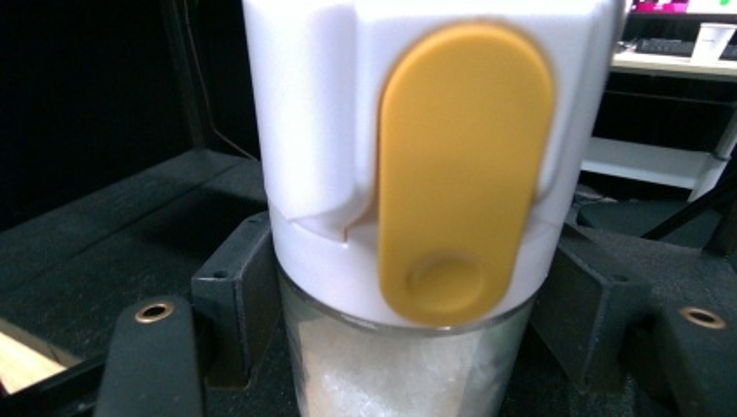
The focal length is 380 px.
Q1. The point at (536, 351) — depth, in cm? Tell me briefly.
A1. 37.5 centimeters, roughly.

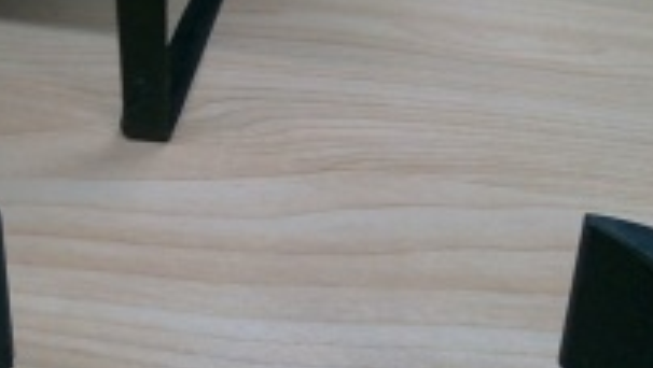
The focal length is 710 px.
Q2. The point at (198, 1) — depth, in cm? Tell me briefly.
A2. 39.3 centimeters, roughly.

